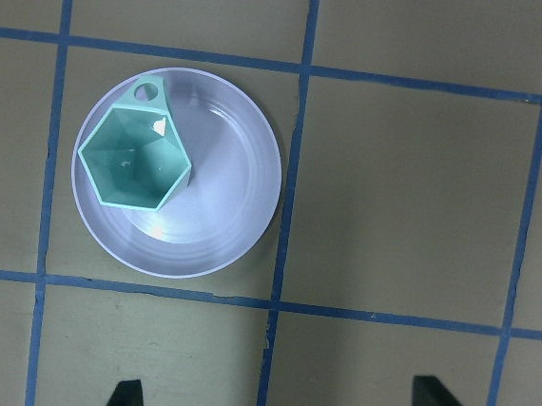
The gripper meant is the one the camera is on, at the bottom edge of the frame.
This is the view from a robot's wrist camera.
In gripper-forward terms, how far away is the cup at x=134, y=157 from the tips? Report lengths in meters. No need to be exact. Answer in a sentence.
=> To be level with the cup at x=134, y=157, the gripper must still advance 0.29 m.
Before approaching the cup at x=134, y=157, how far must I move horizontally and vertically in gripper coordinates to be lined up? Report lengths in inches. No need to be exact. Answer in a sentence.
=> The sideways and vertical offset from the gripper's axis to the cup at x=134, y=157 is 5 in to the left and 4 in up.
